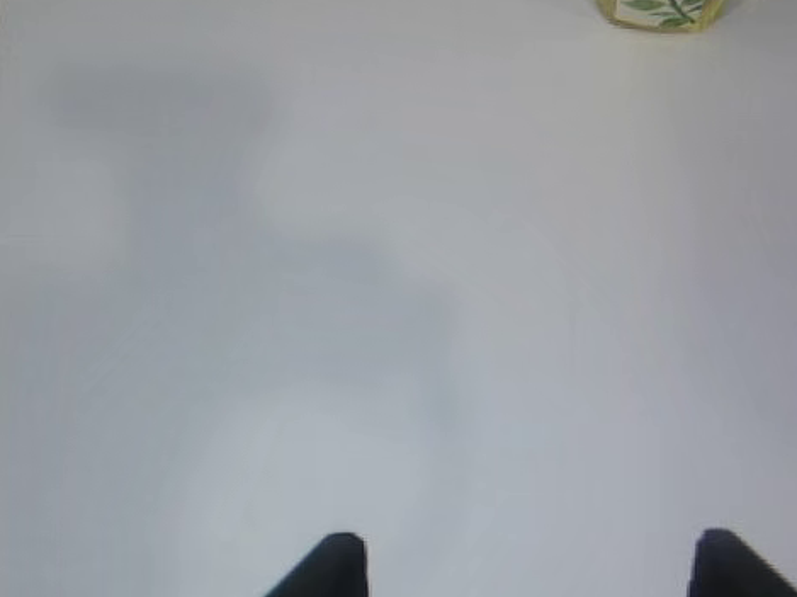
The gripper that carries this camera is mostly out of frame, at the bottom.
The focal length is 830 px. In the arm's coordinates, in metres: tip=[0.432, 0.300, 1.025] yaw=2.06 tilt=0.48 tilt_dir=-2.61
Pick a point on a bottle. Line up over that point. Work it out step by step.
Bottle: pixel (687, 17)
Spot straight below the gripper: (532, 502)
Error right in the picture ≈ 0.069 m
Error up in the picture ≈ 0.219 m
Picture right, in the arm's axes = (cos(yaw), sin(yaw)) = (cos(2.06), sin(2.06)) = (-0.470, 0.883)
Picture up, in the arm's axes = (-sin(yaw), cos(yaw)) = (-0.883, -0.470)
Move = error right × picture right + error up × picture up = 0.069 × (-0.470, 0.883) + 0.219 × (-0.883, -0.470) = (-0.226, -0.042) m
Target = tip + move = (0.432, 0.300) + (-0.226, -0.042) = (0.206, 0.258) m
Length of the move = √((-0.226)² + (-0.042)²) = 0.230 m
Lined up already (within 0.02 m)? 0.230 ≥ 0.02, so no
